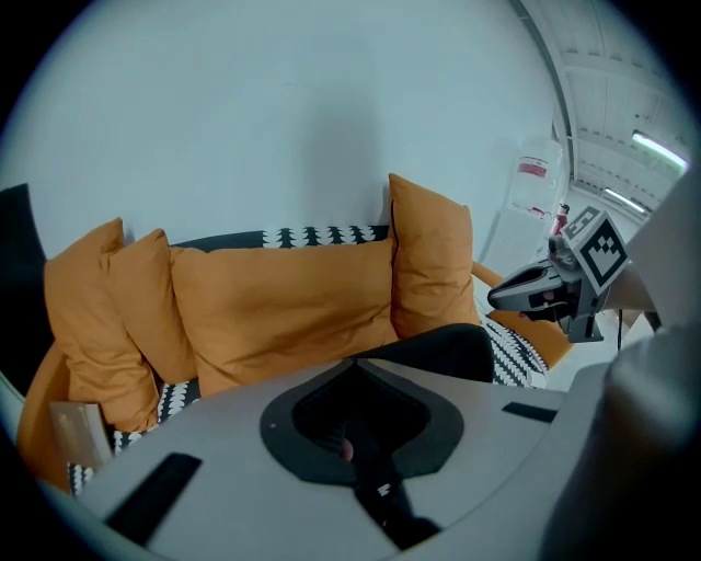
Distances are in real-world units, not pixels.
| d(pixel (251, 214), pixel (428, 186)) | 57.2 centimeters |
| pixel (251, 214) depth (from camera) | 36.1 centimeters |
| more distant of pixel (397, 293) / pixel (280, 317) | pixel (397, 293) |
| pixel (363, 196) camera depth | 45.5 centimeters |
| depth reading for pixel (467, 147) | 47.7 centimeters |
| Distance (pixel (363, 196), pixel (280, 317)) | 39.3 centimeters |
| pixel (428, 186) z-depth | 51.2 centimeters |
